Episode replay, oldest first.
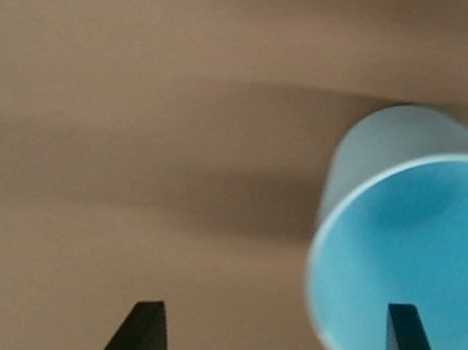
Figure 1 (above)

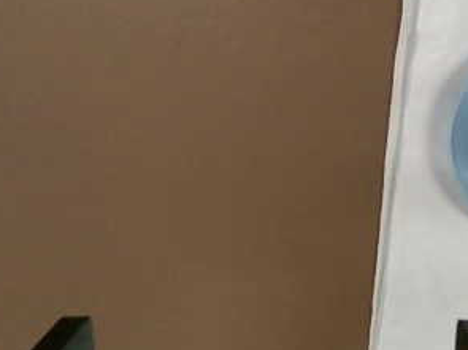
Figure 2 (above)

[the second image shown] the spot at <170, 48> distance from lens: 61 cm.
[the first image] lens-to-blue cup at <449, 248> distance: 23 cm.
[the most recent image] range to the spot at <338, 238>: 64 cm.
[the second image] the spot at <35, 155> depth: 66 cm.
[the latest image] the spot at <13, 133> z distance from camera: 65 cm.
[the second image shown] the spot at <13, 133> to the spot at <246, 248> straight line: 26 cm.
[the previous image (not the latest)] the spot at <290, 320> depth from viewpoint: 27 cm.
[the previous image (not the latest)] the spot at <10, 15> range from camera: 23 cm.
